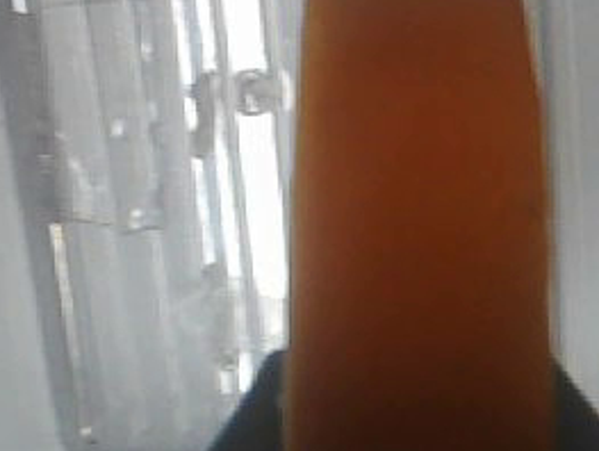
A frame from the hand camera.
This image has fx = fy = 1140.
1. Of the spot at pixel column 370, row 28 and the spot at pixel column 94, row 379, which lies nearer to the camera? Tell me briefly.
the spot at pixel column 370, row 28
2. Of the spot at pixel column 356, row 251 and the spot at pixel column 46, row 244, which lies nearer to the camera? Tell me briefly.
the spot at pixel column 356, row 251
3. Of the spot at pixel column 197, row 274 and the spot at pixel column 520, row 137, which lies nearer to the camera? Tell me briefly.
the spot at pixel column 520, row 137
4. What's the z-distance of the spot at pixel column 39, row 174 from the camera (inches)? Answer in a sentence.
I'd say 10.6in.
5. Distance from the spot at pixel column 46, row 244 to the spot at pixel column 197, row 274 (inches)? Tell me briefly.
Looks like 1.4in.
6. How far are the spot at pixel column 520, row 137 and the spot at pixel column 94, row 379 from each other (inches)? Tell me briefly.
Roughly 8.6in.
